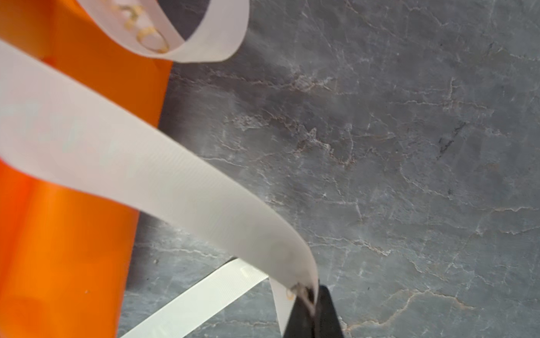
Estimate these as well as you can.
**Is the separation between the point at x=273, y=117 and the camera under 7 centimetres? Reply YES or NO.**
NO

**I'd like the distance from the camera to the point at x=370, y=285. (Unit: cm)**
19.9 centimetres

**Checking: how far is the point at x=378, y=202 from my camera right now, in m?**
0.183 metres

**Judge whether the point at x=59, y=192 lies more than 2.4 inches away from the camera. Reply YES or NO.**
YES

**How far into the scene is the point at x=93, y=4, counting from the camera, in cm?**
8.1 centimetres

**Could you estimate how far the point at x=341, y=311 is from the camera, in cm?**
20.1 centimetres

